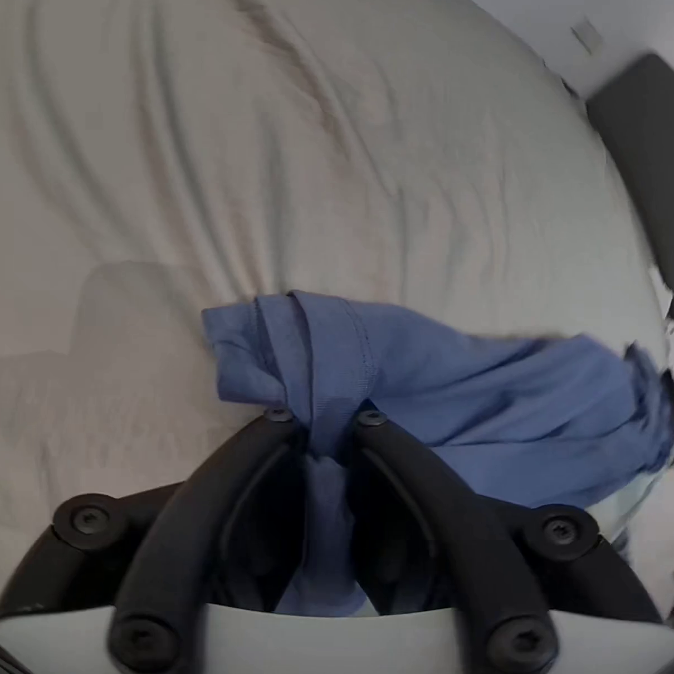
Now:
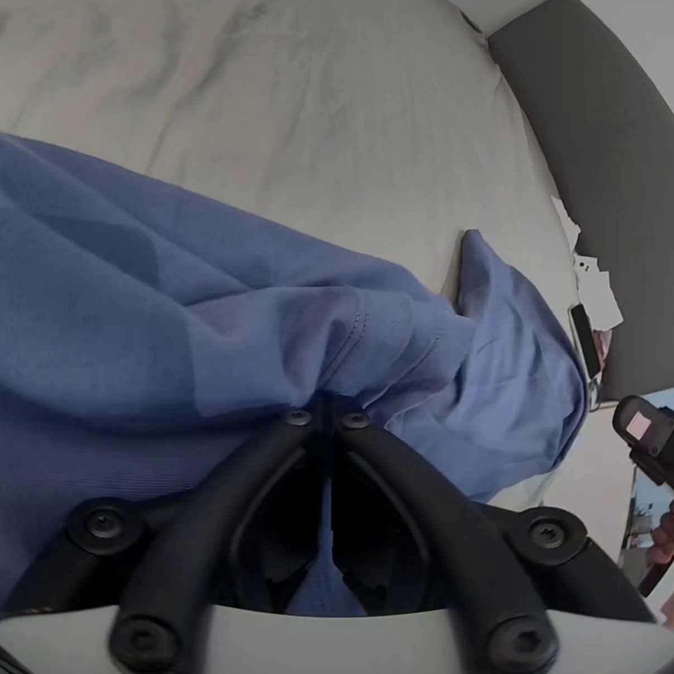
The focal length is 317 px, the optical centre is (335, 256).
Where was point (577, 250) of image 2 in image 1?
[669, 316]
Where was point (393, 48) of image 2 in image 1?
[557, 172]
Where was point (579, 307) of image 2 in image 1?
[667, 372]
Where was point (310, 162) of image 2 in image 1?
[552, 294]
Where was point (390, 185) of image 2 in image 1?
[577, 299]
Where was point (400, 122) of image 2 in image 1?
[574, 247]
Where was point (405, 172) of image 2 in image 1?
[581, 287]
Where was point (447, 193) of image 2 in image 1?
[597, 295]
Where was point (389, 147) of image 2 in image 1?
[574, 271]
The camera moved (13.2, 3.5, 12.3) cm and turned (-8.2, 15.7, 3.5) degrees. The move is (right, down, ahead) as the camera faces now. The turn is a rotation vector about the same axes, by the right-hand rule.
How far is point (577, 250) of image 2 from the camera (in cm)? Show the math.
Same point in image 1: (669, 316)
Lens distortion: too large to triangulate
Depth: about 76.2 cm
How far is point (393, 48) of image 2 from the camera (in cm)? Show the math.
Same point in image 1: (557, 172)
Lens distortion: too large to triangulate
Depth: about 29.4 cm
